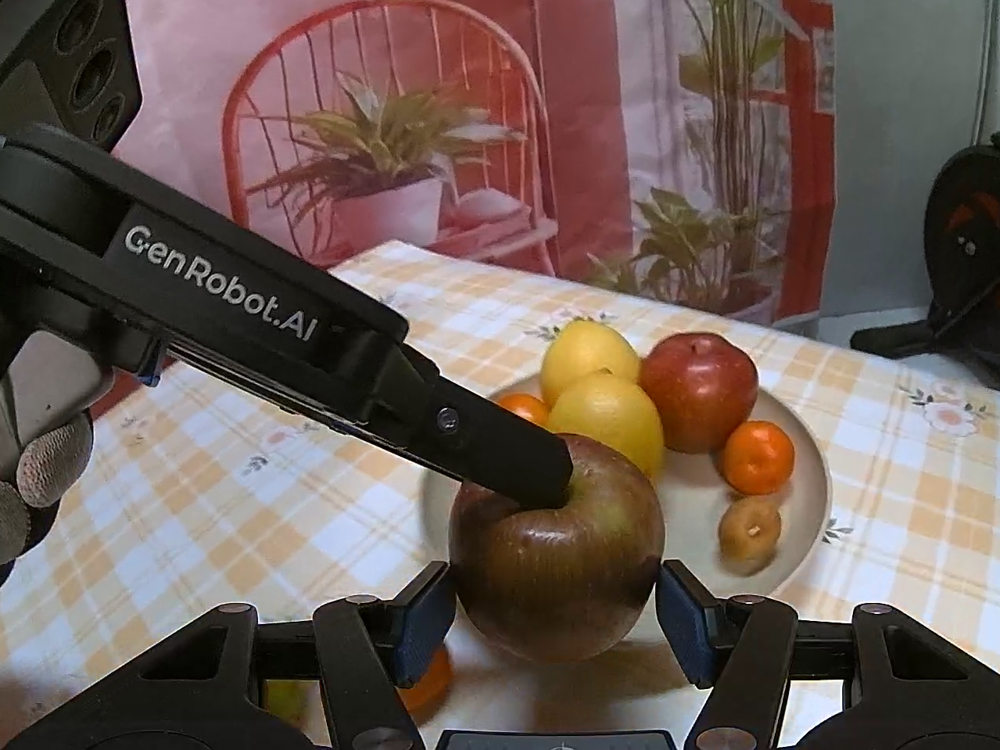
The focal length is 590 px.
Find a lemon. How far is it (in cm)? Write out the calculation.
Position in the image: (606, 408)
Edges: (563, 392), (663, 440)
Size in the image = √((663 − 563)² + (440 − 392)²) = 111 px
Actual size ≈ 5.1 cm
Depth = focal length × actual size / size in the image = 590 × 5.1 / 111 = 27.1 cm
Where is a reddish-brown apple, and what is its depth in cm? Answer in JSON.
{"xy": [701, 384], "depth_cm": 27.1}
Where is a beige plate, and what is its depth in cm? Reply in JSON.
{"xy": [693, 489], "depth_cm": 28.5}
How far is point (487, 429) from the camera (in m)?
0.125
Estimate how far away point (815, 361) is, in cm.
37.6
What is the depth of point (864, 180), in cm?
112.7
